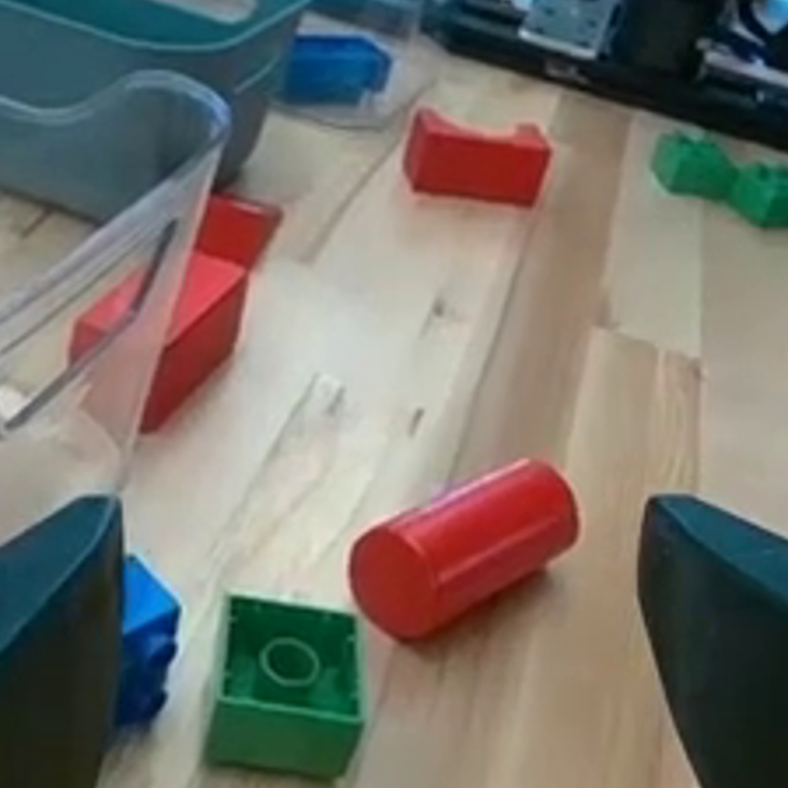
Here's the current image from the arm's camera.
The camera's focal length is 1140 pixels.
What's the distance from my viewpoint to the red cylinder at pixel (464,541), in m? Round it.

0.28 metres

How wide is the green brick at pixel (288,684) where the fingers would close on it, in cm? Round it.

3 centimetres

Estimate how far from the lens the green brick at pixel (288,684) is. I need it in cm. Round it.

24 centimetres

